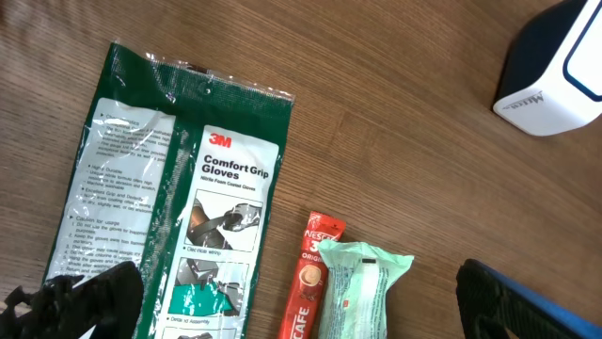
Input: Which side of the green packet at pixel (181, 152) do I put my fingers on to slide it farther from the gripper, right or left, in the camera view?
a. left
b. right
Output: b
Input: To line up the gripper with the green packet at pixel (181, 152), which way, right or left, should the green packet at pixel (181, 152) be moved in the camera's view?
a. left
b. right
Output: b
